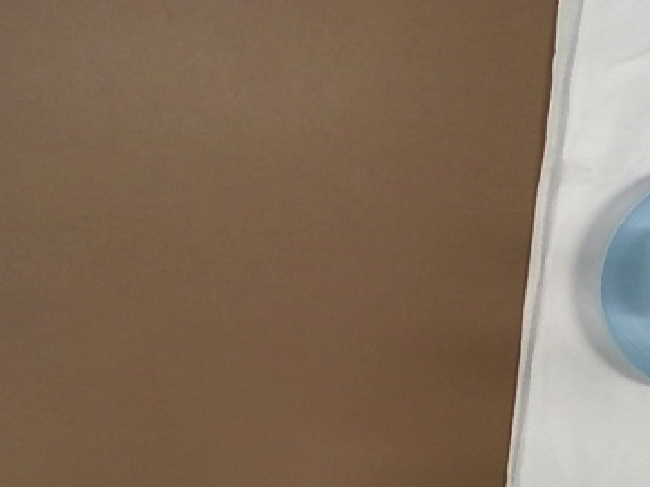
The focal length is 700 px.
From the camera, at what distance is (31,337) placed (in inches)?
26.10

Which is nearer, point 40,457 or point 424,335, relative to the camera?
point 424,335

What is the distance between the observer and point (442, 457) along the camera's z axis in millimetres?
633

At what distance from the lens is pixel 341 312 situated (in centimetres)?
62.8

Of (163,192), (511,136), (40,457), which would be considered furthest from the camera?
(40,457)

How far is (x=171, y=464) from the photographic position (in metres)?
0.663

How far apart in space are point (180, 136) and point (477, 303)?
297 millimetres

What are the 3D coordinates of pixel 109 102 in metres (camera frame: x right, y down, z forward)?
(-0.184, -0.121, 0.629)

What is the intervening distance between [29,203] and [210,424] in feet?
0.836

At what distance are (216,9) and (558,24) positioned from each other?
0.287 meters

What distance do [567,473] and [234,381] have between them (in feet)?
1.044

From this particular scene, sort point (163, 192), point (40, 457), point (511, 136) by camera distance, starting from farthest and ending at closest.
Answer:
point (40, 457) → point (163, 192) → point (511, 136)

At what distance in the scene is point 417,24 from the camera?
0.590 m

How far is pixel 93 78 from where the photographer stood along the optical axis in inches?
24.70

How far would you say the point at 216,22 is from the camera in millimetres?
610

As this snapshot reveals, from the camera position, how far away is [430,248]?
0.612 meters

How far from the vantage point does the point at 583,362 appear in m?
0.606

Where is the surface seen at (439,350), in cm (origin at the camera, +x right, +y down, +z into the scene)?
(10.3, 9.6, 62.2)

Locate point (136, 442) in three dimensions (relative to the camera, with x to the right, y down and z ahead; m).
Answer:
(-0.174, 0.186, 0.664)

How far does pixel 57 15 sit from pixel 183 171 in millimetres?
166

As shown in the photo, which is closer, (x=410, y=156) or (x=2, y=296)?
(x=410, y=156)

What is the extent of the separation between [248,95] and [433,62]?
15.9 centimetres

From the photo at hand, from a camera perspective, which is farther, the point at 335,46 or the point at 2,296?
the point at 2,296
